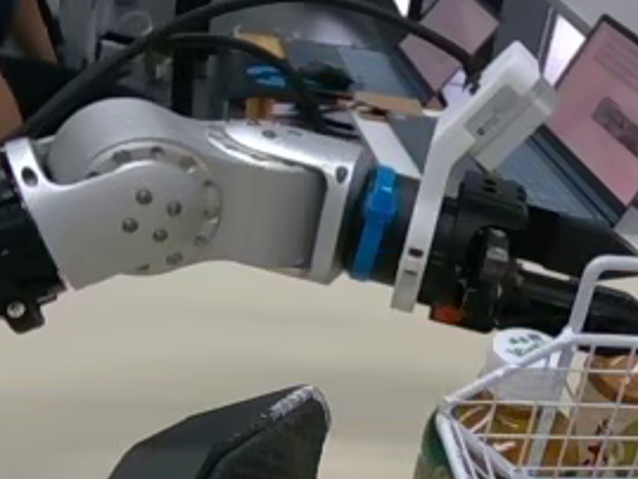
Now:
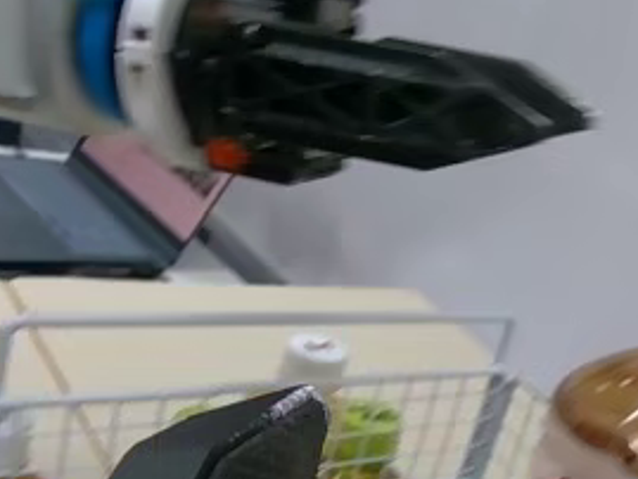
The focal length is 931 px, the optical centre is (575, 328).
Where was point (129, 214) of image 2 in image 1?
[576, 180]
